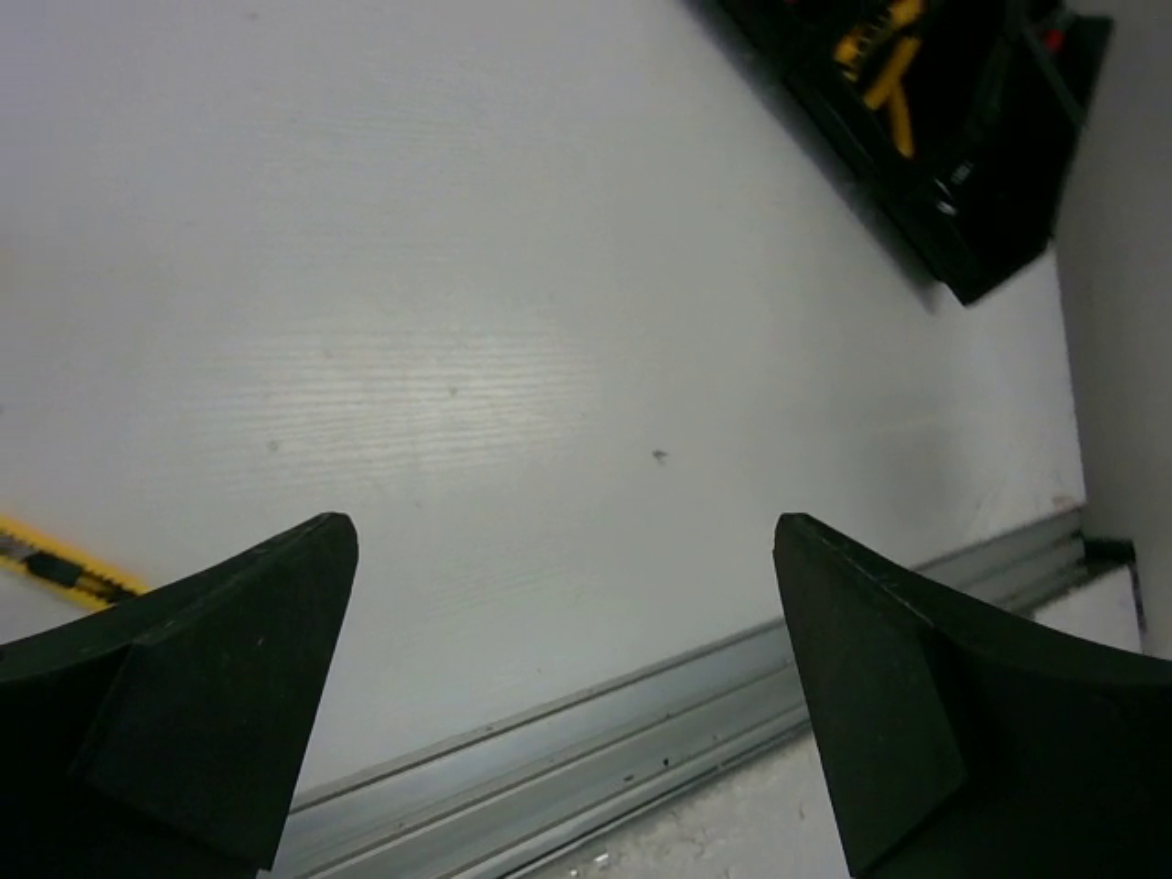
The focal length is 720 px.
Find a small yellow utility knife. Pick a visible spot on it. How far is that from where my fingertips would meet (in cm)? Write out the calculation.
Where the fingertips would meet: at (562, 528), depth ≈ 14.9 cm
Small yellow utility knife: at (59, 566), depth ≈ 25.0 cm
Forward = object depth − fingertip depth = 25.0 − 14.9 = 10.1 cm
Right of the fingertips ≈ -18.2 cm
Down from the fingertips ≈ 2.5 cm
Distance = √(forward² + right² + down²) = √(10.1² + (-18.2)² + 2.5²) = 21.0 cm
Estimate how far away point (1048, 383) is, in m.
0.68
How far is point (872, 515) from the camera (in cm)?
51.7
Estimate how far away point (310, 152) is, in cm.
30.9
